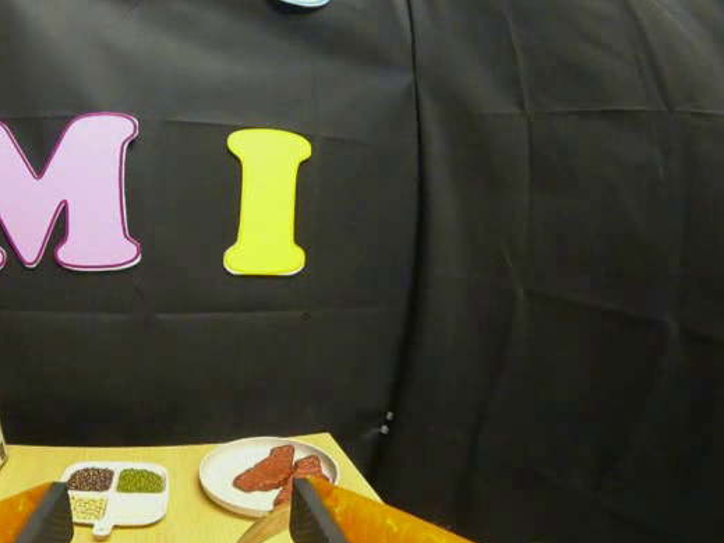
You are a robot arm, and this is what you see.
**How much farther from the viewer is the spot at pixel (x=454, y=267) than the spot at pixel (x=48, y=102)?**
39.0 cm

**Let me know the depth of the spot at pixel (x=448, y=30).**
96.7 cm

**What depth would a depth sensor at the camera report for the spot at pixel (x=555, y=327)?**
79.8 cm

**Give me the depth of the spot at pixel (x=233, y=436).**
82.6 cm

**How far back from the lens is the spot at pixel (x=244, y=267)?**
81.0 cm

